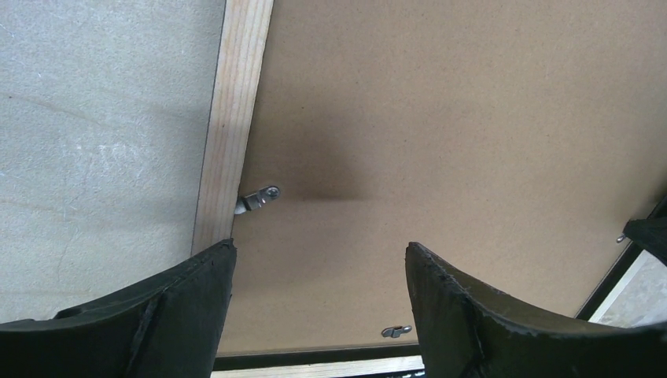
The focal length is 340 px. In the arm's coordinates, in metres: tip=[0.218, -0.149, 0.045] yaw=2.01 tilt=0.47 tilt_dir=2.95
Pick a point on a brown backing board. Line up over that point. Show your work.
Brown backing board: pixel (459, 133)
Where the gripper would land: (304, 212)
Offset right in the picture ≈ 0.085 m
Offset up in the picture ≈ 0.035 m
Picture right, in the arm's axes = (cos(yaw), sin(yaw)) = (cos(2.01), sin(2.01)) = (-0.425, 0.905)
Picture up, in the arm's axes = (-sin(yaw), cos(yaw)) = (-0.905, -0.425)
Move = offset right × picture right + offset up × picture up = 0.085 × (-0.425, 0.905) + 0.035 × (-0.905, -0.425) = (-0.068, 0.062) m
Goal = tip + move = (0.218, -0.149) + (-0.068, 0.062) = (0.150, -0.087) m
Distance to move = √((-0.068)² + 0.062²) = 0.092 m
Already lined up (within 0.02 m)? 0.092 ≥ 0.02, so no
